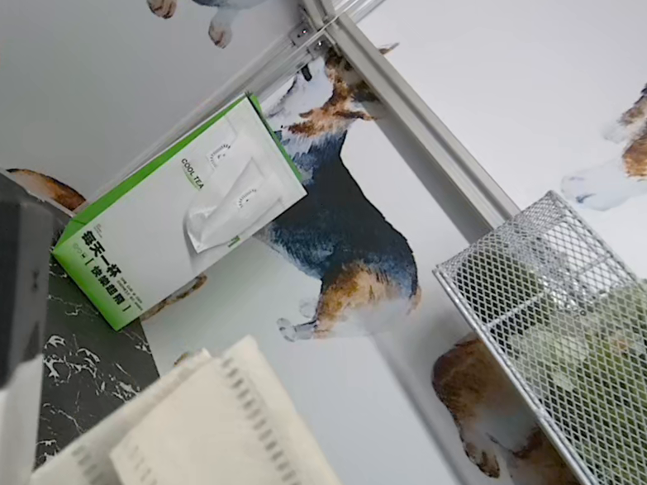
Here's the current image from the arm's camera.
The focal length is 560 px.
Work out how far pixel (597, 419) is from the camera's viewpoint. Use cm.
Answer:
46.1 cm.
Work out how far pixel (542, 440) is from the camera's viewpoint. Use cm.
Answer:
58.3 cm.
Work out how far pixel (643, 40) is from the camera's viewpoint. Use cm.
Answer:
68.1 cm.
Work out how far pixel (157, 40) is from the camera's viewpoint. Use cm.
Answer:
65.9 cm.
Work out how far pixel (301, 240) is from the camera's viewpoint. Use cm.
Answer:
71.6 cm.
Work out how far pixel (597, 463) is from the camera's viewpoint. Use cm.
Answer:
45.3 cm.
